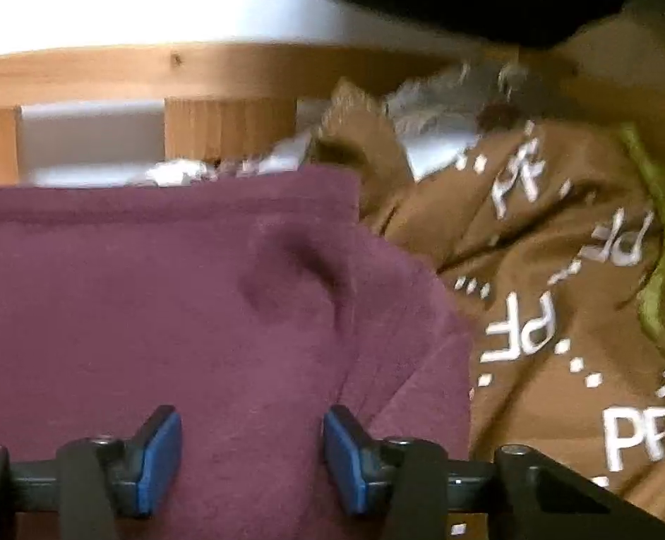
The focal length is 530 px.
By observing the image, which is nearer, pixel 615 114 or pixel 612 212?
pixel 612 212

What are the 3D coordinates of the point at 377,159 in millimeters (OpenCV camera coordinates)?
(21, -49, 230)

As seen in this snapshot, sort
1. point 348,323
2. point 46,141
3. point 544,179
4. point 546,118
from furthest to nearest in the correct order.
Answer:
point 46,141, point 546,118, point 544,179, point 348,323

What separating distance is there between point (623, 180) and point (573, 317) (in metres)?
0.074

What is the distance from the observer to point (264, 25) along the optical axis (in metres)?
0.483

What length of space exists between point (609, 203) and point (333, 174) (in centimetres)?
12.7

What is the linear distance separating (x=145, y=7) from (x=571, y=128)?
41.6 centimetres

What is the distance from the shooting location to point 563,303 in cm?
20.1

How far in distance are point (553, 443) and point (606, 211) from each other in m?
0.112

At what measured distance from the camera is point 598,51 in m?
0.424

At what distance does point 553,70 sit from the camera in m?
0.461

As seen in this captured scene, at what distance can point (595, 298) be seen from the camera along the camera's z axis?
0.200m

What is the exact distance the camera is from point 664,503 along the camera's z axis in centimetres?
12.3

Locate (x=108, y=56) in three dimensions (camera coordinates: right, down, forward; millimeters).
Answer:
(-189, -190, 403)

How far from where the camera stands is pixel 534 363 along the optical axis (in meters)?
0.186

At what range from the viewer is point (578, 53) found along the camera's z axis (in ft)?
1.493

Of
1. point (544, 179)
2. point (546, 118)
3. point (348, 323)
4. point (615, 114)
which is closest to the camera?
point (348, 323)

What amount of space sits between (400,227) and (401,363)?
0.060m

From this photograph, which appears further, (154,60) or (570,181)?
(154,60)

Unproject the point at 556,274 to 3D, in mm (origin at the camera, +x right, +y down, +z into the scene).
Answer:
(98, 1, 214)

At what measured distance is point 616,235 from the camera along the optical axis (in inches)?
8.37

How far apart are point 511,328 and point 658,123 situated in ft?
0.855

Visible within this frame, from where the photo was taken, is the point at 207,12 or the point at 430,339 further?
the point at 207,12
